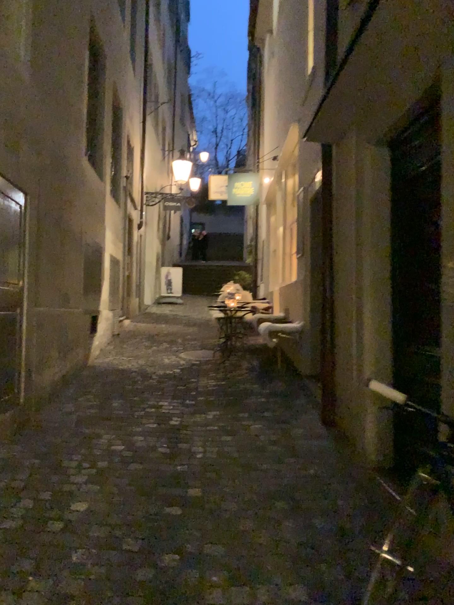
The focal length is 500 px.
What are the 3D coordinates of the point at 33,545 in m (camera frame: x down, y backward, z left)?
(1.10, -2.21, 0.85)

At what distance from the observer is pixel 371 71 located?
2775mm

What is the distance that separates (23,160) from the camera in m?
3.42

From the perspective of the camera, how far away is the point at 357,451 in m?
3.40

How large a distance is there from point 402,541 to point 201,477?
149cm

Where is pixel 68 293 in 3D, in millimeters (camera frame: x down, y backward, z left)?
(-27, -4820, 1514)

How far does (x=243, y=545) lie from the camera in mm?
2301

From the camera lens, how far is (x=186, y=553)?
224 centimetres

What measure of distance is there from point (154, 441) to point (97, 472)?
630mm

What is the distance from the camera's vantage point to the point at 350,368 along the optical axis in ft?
12.3

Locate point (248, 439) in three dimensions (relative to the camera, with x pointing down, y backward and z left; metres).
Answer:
(1.05, -3.67, -0.16)

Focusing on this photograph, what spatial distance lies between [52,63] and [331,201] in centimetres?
256

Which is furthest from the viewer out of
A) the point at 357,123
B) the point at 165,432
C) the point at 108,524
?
the point at 165,432

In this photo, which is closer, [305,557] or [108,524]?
[305,557]

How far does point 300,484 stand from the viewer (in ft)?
9.62

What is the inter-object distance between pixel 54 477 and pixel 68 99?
331 centimetres

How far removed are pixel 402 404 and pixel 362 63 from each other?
6.49 feet

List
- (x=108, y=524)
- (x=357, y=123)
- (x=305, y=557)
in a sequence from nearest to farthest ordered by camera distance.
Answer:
1. (x=305, y=557)
2. (x=108, y=524)
3. (x=357, y=123)

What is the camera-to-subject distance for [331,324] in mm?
4262

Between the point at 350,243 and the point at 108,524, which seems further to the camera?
the point at 350,243

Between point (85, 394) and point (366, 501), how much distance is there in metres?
2.77

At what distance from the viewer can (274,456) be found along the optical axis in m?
3.36
